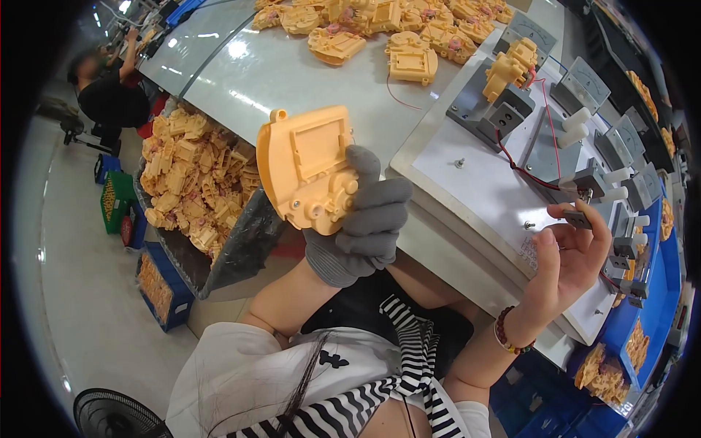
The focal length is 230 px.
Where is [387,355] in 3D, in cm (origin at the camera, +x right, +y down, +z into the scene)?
(4.0, 17.7, 28.1)

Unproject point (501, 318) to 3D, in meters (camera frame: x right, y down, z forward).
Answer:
(0.172, 0.107, 0.215)

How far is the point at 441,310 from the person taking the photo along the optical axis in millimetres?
429

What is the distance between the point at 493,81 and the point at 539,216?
146mm

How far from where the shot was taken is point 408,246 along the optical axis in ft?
0.864

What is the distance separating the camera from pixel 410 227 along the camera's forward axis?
10.27 inches

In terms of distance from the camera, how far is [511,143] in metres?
0.189

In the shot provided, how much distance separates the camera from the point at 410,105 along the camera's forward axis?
10.56 inches

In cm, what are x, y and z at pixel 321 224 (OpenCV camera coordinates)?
(-2.9, -0.4, 17.1)

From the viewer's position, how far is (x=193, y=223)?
46.0cm

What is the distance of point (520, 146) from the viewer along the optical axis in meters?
0.186

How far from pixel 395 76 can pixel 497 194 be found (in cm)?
20.6

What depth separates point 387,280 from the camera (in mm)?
390

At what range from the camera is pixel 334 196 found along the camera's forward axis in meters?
0.168
